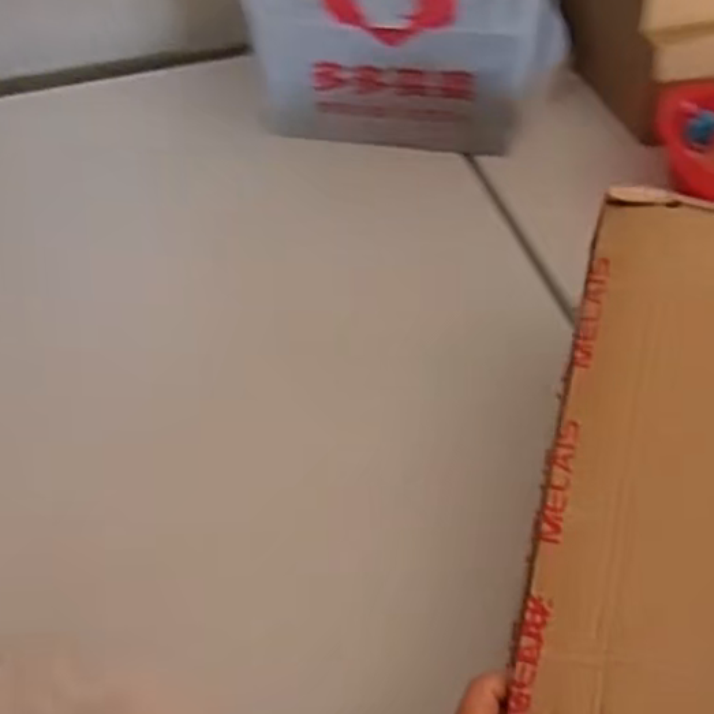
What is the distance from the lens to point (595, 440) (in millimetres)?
405

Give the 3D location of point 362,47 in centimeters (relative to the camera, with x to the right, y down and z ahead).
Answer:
(1.3, -21.9, 66.7)

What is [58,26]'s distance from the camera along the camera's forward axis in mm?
798

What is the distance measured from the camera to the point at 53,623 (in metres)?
0.521

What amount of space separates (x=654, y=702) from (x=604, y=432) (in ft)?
0.447

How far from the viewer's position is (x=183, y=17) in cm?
82.9

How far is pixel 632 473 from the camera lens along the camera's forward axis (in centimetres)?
39.3

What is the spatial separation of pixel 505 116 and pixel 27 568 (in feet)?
1.559

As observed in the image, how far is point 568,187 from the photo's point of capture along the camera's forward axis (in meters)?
0.670

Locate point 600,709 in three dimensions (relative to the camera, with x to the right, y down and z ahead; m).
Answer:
(0.109, 0.157, 0.334)

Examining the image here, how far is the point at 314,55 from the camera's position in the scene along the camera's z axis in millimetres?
678

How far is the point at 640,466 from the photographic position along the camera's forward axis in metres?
0.395

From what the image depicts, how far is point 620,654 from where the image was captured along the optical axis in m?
0.348

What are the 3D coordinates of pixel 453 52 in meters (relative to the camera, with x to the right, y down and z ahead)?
(0.078, -0.213, 0.649)
